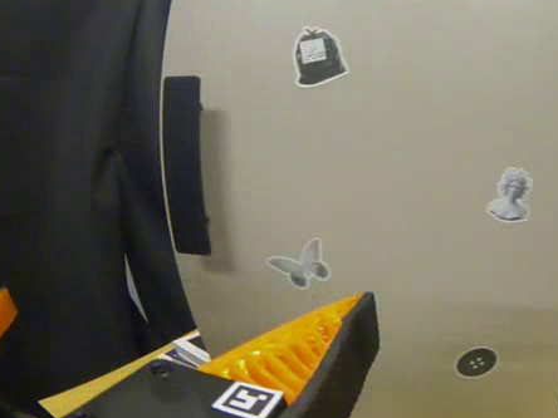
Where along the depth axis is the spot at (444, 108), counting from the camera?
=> I'd say 26.6 cm.
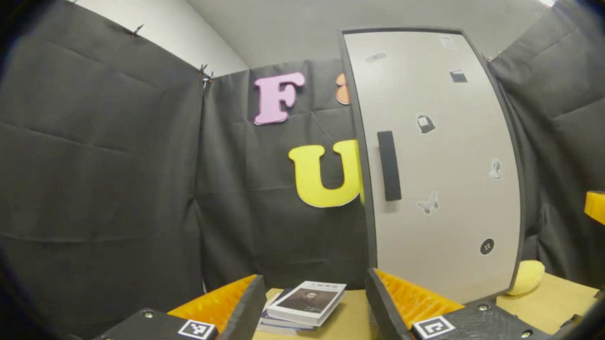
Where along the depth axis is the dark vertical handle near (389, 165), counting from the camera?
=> I'd say 39.6 cm.
